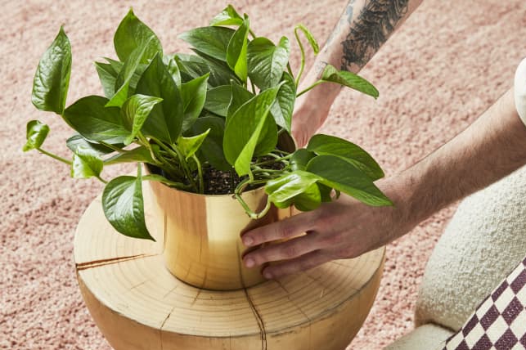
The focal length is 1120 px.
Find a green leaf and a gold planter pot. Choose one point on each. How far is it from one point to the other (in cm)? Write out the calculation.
Green leaf: at (247, 130), depth ≈ 131.5 cm
Gold planter pot: at (207, 236), depth ≈ 142.0 cm
Gap across the image ≈ 14.0 cm
Depth gap = 142.0 − 131.5 = 10.5 cm
Distance = √(gap across the image² + depth gap²) = √(14.0² + 10.5²) = 17.5 cm
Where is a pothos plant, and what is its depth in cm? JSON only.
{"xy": [200, 120], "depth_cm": 140.8}
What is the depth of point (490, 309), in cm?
143.3
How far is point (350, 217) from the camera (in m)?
1.465
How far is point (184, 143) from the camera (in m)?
1.321
